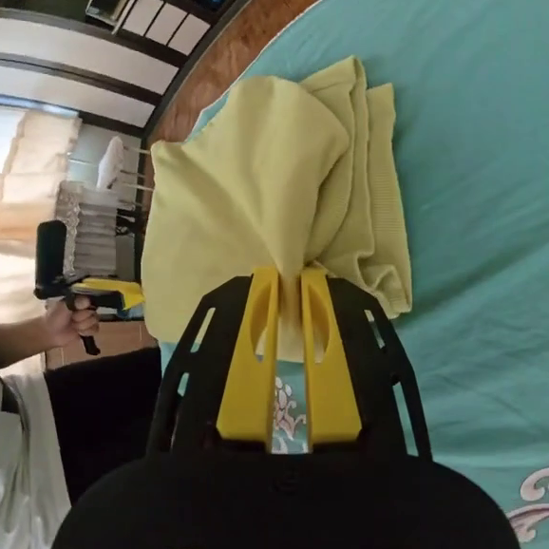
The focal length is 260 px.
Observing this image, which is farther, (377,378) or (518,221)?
(518,221)

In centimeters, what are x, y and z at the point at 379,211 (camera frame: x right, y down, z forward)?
(6.7, -4.0, 15.9)

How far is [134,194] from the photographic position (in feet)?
7.428

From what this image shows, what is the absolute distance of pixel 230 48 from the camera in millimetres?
1469

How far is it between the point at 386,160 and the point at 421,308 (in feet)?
0.327

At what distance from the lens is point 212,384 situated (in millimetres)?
70

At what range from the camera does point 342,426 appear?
0.059m

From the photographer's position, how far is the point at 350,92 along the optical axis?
0.175 meters

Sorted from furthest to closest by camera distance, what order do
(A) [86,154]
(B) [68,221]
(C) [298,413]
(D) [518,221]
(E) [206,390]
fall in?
(A) [86,154] > (B) [68,221] > (C) [298,413] > (D) [518,221] > (E) [206,390]

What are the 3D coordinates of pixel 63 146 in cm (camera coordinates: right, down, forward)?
(-192.3, -114.0, 179.3)

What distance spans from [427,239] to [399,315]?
0.173 ft

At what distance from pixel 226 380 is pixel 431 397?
14.2 cm

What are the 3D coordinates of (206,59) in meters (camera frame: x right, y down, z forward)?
(-0.579, -1.775, 1.737)

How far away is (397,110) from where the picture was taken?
0.164 meters

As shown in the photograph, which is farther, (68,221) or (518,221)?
(68,221)

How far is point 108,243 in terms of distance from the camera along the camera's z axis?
1652mm

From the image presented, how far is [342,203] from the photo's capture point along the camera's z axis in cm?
16.1

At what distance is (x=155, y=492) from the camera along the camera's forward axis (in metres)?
0.041

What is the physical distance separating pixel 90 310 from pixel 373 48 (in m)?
0.469

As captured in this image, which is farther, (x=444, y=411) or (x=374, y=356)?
(x=444, y=411)

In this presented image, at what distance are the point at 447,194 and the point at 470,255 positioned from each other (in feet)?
0.137

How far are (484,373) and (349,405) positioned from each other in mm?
120

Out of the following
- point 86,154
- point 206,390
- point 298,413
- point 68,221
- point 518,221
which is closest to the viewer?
point 206,390
